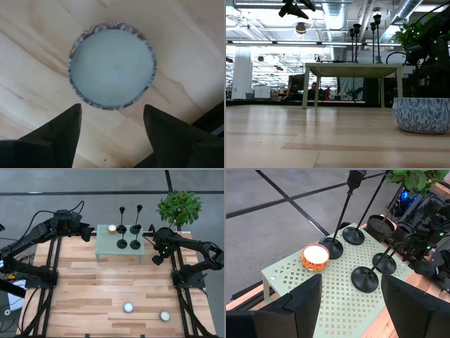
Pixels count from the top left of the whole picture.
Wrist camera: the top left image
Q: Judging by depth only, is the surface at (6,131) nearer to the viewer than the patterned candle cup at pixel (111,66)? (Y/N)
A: N.
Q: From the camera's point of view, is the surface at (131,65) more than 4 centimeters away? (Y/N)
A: Y.
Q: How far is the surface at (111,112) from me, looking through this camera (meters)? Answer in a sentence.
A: Relative to the camera, the surface at (111,112) sits at a depth of 0.151 meters.
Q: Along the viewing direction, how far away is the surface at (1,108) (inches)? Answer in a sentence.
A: The surface at (1,108) sits 5.7 inches from the camera.
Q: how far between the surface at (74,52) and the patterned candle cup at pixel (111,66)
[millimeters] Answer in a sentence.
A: Measured in 3D, the distance from the surface at (74,52) to the patterned candle cup at pixel (111,66) is 28 millimeters.
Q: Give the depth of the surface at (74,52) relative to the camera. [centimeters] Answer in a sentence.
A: The camera sees the surface at (74,52) at a depth of 10.6 centimeters.
